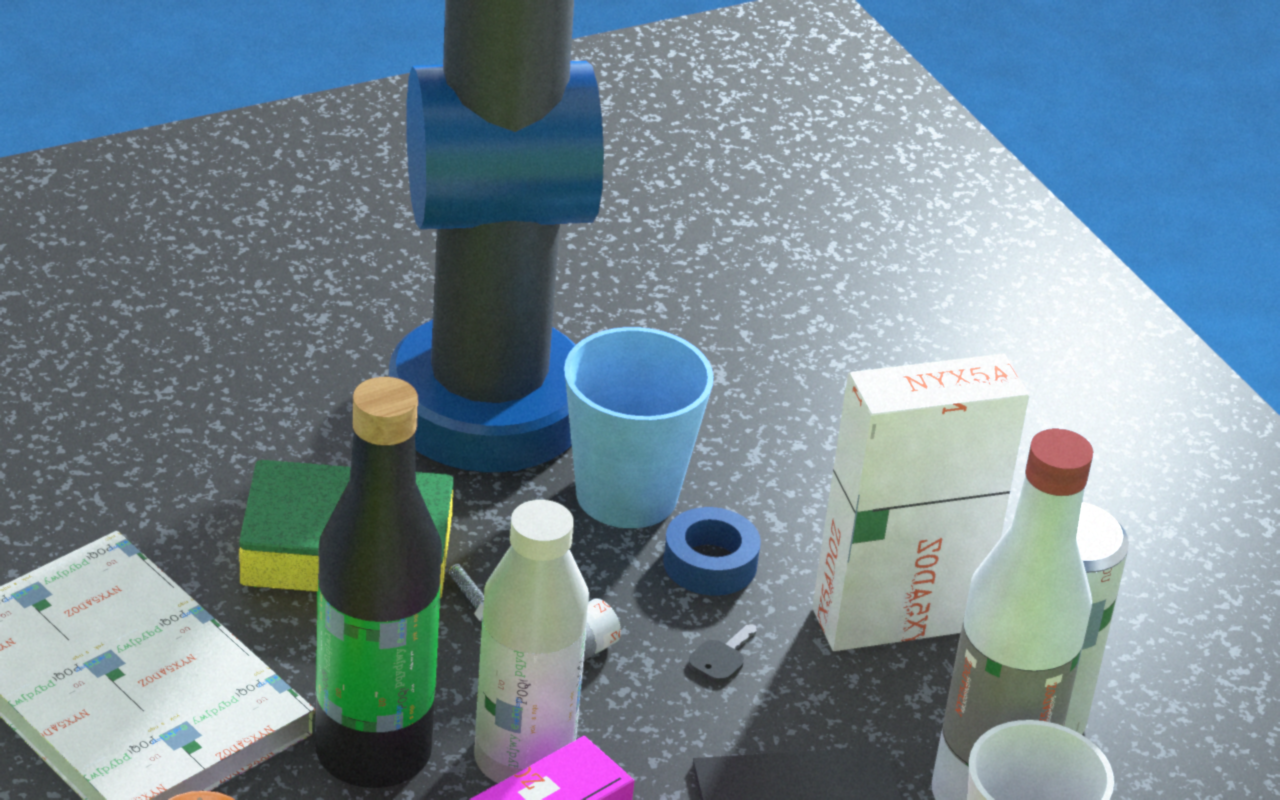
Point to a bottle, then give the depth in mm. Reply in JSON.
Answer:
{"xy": [531, 645], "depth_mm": 1500}

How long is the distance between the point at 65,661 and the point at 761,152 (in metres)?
0.661

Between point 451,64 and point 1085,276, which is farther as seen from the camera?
point 1085,276

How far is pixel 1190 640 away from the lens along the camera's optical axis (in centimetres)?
169.1

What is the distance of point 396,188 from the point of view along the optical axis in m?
1.970

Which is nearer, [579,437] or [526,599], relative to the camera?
[526,599]

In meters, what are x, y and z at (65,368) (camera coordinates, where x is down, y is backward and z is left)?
(-0.019, -1.800, 0.338)

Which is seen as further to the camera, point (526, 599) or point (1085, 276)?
point (1085, 276)

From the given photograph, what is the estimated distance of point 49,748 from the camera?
60.82 inches

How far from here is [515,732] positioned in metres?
1.538

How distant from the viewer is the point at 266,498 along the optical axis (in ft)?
5.491

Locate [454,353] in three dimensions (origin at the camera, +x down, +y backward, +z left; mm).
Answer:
(-26, -1736, 105)

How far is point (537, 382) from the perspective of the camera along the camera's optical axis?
176.0 cm

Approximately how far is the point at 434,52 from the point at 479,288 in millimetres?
2002

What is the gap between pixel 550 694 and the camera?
1.523 metres

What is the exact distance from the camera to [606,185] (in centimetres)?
199.1

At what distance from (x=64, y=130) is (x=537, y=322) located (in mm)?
1864

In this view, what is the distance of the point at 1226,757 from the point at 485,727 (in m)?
0.396
